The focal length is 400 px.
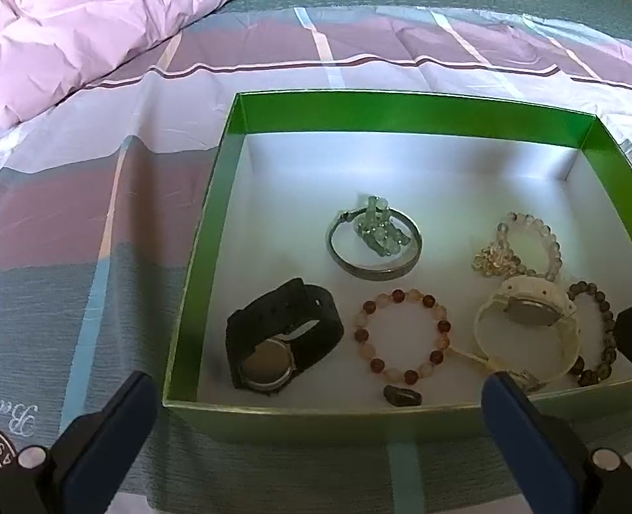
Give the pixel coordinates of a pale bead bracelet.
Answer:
(531, 238)

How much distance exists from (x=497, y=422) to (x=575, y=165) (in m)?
0.28

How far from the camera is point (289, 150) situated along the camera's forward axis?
285 mm

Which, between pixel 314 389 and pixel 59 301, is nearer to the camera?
pixel 314 389

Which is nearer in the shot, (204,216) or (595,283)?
(204,216)

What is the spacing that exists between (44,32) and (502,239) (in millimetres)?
558

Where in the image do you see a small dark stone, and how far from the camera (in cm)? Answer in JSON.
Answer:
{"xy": [403, 396], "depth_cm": 19.7}

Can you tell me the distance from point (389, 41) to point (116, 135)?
349 millimetres

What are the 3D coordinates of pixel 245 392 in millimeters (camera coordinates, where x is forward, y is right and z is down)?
(204, -37, 72)

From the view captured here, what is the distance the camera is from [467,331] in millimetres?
223

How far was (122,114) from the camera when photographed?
0.38 metres

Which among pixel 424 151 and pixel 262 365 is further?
pixel 424 151

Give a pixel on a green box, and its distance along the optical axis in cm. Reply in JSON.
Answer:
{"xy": [410, 105], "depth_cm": 25.4}

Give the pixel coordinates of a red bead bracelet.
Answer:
(403, 333)

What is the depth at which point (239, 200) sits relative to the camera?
0.26m

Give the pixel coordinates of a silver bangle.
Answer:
(374, 244)

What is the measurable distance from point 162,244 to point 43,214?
13.5cm

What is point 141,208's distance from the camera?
0.28 m

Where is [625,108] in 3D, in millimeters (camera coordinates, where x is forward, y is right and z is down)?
(389, 411, -198)

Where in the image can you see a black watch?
(283,336)

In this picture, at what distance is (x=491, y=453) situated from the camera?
18.0cm

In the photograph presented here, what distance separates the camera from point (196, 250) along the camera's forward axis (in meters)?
0.18

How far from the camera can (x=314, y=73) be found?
40.5 cm
